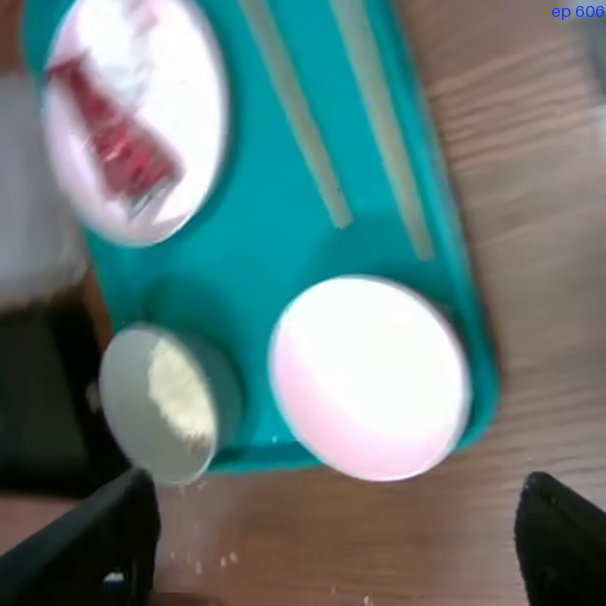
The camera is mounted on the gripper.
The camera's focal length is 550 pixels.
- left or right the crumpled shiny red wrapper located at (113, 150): left
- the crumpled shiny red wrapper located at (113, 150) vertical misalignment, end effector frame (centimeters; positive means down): -0.4
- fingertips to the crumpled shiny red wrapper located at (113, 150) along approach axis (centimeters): 34.5
